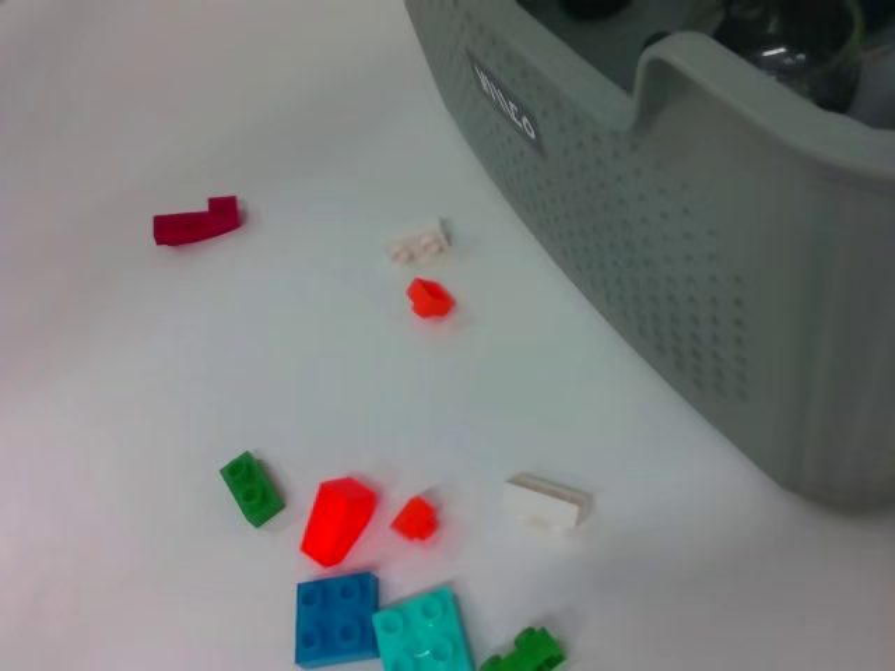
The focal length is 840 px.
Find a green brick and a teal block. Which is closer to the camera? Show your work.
Green brick: at (249, 485), depth ≈ 37.1 cm
Teal block: at (421, 636), depth ≈ 31.6 cm
Depths: 31.6 < 37.1
Closer to the camera: teal block
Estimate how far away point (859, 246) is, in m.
0.174
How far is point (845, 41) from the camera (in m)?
0.375
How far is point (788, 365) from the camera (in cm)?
23.3
